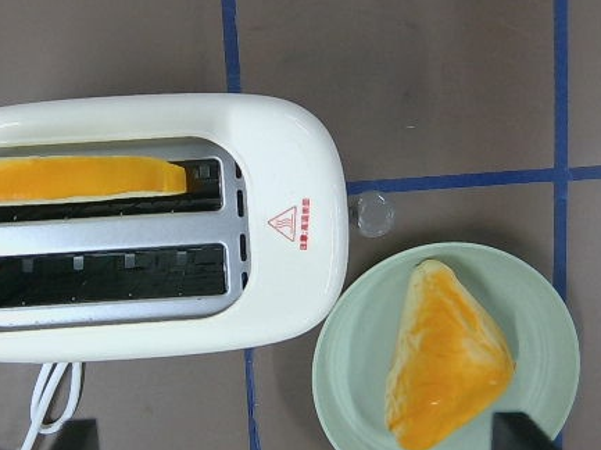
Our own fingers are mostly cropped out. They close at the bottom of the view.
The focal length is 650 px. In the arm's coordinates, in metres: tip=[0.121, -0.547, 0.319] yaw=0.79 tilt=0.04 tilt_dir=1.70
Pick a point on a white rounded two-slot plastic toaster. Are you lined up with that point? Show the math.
White rounded two-slot plastic toaster: at (229, 264)
Spot straight below the gripper: (261, 288)
Offset right in the picture ≈ -0.016 m
Offset up in the picture ≈ 0.011 m
Picture right, in the arm's axes = (cos(yaw), sin(yaw)) = (cos(0.79), sin(0.79)) = (0.704, 0.710)
Picture up, in the arm's axes = (-sin(yaw), cos(yaw)) = (-0.710, 0.704)
Move = offset right × picture right + offset up × picture up = -0.016 × (0.704, 0.710) + 0.011 × (-0.710, 0.704) = (-0.019, -0.004) m
Goal = tip + move = (0.121, -0.547) + (-0.019, -0.004) = (0.102, -0.551) m
Distance to move = √((-0.019)² + (-0.004)²) = 0.019 m
Lined up (within 0.02 m)? 0.019 < 0.02, so yes
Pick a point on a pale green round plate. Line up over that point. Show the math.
Pale green round plate: at (356, 345)
Spot straight below the gripper: (261, 288)
Offset right in the picture ≈ 0.077 m
Offset up in the picture ≈ -0.084 m
Picture right, in the arm's axes = (cos(yaw), sin(yaw)) = (cos(0.79), sin(0.79)) = (0.704, 0.710)
Picture up, in the arm's axes = (-sin(yaw), cos(yaw)) = (-0.710, 0.704)
Move = offset right × picture right + offset up × picture up = 0.077 × (0.704, 0.710) + (-0.084) × (-0.710, 0.704) = (0.114, -0.004) m
Goal = tip + move = (0.121, -0.547) + (0.114, -0.004) = (0.235, -0.551) m
Distance to move = √(0.114² + (-0.004)²) = 0.114 m
Already lined up (within 0.02 m)? 0.114 ≥ 0.02, so no
